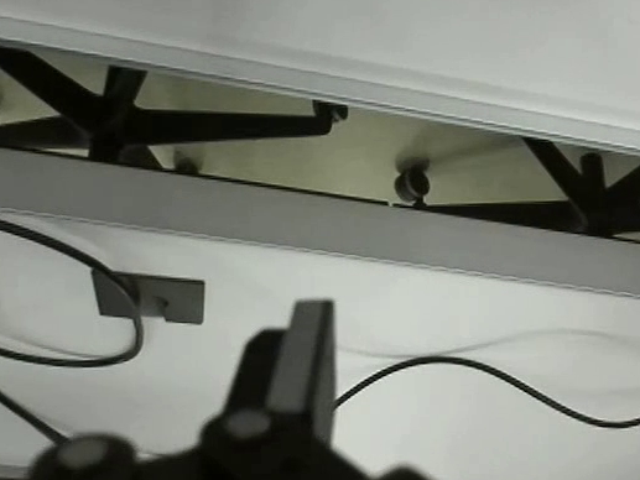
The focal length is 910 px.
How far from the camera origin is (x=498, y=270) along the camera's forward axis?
0.60 meters

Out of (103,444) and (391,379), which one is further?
(391,379)

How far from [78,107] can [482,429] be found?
1.01 m

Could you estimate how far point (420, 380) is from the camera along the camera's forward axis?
0.78m

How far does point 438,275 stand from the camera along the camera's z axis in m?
0.60

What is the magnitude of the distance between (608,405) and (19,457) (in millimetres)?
647

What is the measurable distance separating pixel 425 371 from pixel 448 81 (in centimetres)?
38.8

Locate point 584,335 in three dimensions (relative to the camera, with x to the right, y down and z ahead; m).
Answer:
(0.203, 0.074, 0.680)

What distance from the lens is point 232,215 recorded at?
586mm

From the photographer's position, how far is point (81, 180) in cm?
57.8

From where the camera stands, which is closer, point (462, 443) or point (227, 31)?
point (227, 31)

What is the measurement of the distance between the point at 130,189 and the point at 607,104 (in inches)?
11.88

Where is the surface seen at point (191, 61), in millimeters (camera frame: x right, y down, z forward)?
(-57, -81, 417)

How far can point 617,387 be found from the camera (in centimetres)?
77.3

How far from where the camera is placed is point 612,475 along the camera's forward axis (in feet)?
3.37

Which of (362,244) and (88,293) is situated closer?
(362,244)

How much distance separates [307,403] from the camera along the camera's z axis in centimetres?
12.3

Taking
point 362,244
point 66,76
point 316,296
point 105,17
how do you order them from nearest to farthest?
point 105,17 → point 362,244 → point 316,296 → point 66,76

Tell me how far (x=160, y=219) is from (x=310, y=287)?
11.8cm

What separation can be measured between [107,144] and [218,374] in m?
0.86

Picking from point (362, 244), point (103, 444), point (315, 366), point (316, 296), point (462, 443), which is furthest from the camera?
point (462, 443)

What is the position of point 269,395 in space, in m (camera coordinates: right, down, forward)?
(-0.007, 0.021, 0.127)

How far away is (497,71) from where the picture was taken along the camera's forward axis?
0.41 meters
